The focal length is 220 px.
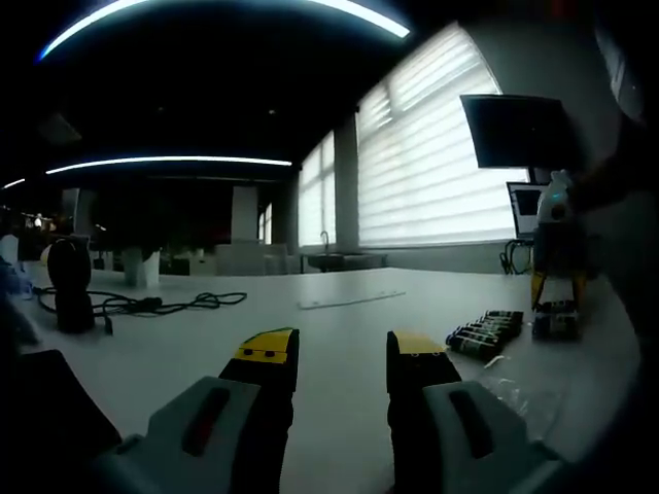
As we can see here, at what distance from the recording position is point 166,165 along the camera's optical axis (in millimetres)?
3619

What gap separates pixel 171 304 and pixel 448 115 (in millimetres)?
1896

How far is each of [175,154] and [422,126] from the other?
4.399m

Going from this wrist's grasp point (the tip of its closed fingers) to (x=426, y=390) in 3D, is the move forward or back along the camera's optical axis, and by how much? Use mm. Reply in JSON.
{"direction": "back", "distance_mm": 69}

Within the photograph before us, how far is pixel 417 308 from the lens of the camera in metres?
0.418

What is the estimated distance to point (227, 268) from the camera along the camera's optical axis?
1159mm

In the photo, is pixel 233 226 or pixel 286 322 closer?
pixel 286 322

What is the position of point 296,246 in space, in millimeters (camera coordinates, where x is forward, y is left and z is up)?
(4705, 853, -178)

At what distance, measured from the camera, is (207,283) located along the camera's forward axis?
0.703 metres

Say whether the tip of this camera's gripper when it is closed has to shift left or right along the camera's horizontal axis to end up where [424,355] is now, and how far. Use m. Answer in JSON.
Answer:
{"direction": "right", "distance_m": 0.041}

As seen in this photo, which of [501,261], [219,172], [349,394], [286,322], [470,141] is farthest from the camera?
[219,172]

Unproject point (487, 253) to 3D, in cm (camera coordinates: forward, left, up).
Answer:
(109.7, -93.3, -9.5)

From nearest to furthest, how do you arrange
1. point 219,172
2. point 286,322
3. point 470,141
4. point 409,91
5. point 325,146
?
point 286,322
point 470,141
point 409,91
point 325,146
point 219,172

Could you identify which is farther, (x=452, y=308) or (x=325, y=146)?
(x=325, y=146)

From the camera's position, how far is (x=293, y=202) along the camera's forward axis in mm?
4882

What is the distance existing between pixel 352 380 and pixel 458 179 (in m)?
1.506

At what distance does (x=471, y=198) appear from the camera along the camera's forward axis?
3.997 feet

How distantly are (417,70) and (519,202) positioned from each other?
167.0 centimetres

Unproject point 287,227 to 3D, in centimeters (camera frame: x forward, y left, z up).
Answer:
(522.9, 115.4, 25.2)

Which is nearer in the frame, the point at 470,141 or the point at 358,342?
the point at 358,342

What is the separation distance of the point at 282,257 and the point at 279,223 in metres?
4.642

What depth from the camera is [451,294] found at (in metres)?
0.499

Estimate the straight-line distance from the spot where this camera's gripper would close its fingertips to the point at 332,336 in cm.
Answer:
20.0

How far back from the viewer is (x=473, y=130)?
0.707 meters

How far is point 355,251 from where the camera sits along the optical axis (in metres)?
2.469

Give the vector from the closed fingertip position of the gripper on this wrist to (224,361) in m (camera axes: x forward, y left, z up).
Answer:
(0.074, 0.124, -0.092)

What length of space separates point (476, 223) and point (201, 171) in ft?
17.860
